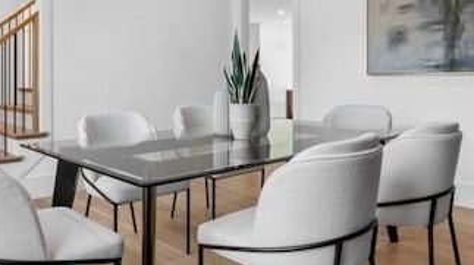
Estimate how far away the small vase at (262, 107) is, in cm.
209.4
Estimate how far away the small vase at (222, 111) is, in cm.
217.8
